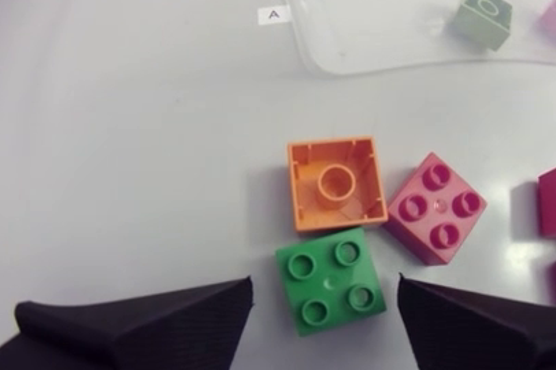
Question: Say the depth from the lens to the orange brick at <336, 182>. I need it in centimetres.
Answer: approx. 11 centimetres

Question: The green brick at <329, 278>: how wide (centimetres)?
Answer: approx. 3 centimetres

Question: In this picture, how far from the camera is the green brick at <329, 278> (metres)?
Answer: approx. 0.10 metres

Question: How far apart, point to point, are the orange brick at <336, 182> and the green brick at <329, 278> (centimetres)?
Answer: approx. 3 centimetres

